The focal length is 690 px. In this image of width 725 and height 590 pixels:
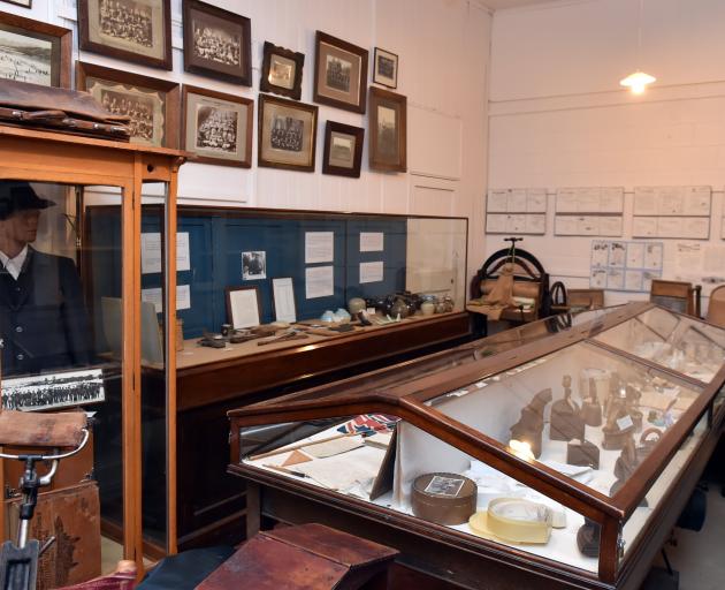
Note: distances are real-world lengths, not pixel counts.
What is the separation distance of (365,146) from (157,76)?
7.40ft

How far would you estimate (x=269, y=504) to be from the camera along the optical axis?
221 centimetres

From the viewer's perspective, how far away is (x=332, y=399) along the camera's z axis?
79.3 inches

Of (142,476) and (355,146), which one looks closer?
(142,476)

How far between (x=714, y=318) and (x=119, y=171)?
5879 mm

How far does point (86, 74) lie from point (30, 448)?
265cm

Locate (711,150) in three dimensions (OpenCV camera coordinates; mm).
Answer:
(3438, -1422, 6746)

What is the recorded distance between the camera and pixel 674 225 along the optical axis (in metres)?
6.95

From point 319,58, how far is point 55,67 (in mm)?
2277

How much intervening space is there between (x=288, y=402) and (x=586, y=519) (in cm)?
92

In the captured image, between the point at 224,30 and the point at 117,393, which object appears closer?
the point at 117,393

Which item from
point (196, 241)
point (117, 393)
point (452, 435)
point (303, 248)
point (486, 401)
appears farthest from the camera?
point (303, 248)

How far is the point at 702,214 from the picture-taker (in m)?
6.81

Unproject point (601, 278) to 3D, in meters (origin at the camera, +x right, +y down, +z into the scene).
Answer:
(2.58, -0.18, 7.39)

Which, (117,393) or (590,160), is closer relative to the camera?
(117,393)

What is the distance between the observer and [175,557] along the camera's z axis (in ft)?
7.09

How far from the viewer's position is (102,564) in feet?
8.74

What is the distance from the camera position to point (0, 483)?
90.3 inches

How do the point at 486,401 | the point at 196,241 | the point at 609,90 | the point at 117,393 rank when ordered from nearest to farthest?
the point at 486,401 < the point at 117,393 < the point at 196,241 < the point at 609,90

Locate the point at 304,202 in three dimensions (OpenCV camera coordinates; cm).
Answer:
(-45, -71, 528)

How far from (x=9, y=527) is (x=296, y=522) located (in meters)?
1.03

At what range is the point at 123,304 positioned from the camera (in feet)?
8.66

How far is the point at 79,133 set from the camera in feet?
7.86
